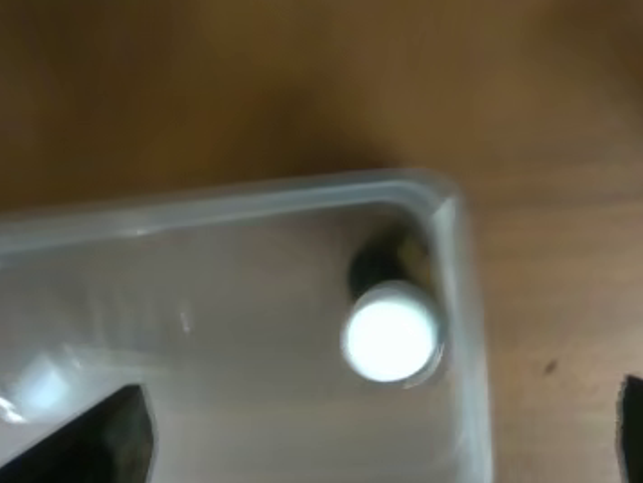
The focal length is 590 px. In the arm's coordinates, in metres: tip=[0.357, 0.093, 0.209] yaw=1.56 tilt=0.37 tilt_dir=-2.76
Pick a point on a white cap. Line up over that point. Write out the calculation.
White cap: pixel (391, 339)
Where the gripper would land: (427, 232)
Gap right in the picture ≈ -0.007 m
Gap up in the picture ≈ -0.021 m
Picture right, in the arm's axes = (cos(yaw), sin(yaw)) = (cos(1.56), sin(1.56)) = (0.011, 1.000)
Picture up, in the arm's axes = (-sin(yaw), cos(yaw)) = (-1.000, 0.011)
Move = gap right * picture right + gap up * picture up = -0.007 * (0.011, 1.000) + (-0.021) * (-1.000, 0.011) = (0.021, -0.007) m
Target = tip + move = (0.357, 0.093) + (0.021, -0.007) = (0.378, 0.086) m
Distance to move = sqrt(0.021^2 + (-0.007)^2) = 0.022 m
Lined up before the move (within 0.02 m)? 0.022 >= 0.02, so no
